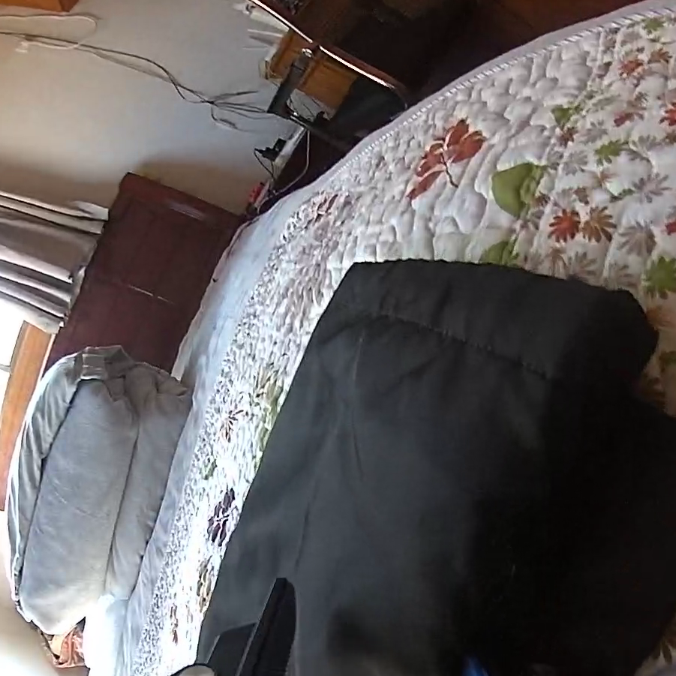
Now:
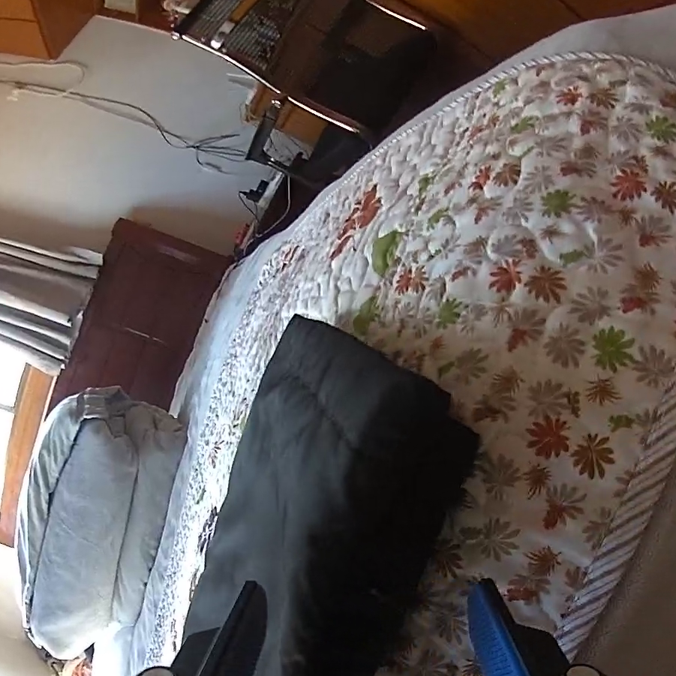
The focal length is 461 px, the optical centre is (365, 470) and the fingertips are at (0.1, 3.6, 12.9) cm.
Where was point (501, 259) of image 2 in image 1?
out of view
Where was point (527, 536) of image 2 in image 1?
out of view
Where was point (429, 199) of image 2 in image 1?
[585, 129]
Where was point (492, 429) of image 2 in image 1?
out of view
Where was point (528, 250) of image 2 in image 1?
out of view
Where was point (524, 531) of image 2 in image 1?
out of view
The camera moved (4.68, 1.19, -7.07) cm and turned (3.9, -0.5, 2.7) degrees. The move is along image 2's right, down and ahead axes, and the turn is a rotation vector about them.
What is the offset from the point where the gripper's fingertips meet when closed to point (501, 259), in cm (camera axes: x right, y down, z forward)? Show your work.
Same point in image 1: out of view, so can't triangulate
Estimated depth: about 15.8 cm
Right of the camera: about 5.2 cm
Down from the camera: about -8.0 cm
Offset = (right, down, depth) - fingertips = (5.2, -8.0, 15.8) - (0.1, 3.6, 12.9) = (5.1, -11.6, 2.9) cm
Between the fingers? no
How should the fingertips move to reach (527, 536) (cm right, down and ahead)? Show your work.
Same point in image 1: out of view, so can't triangulate
Estimated depth: about 13.6 cm
Right of the camera: about 5.0 cm
Down from the camera: about 2.1 cm
Offset = (right, down, depth) - fingertips = (5.0, 2.1, 13.6) - (0.1, 3.6, 12.9) = (4.9, -1.5, 0.7) cm
Between the fingers? maybe
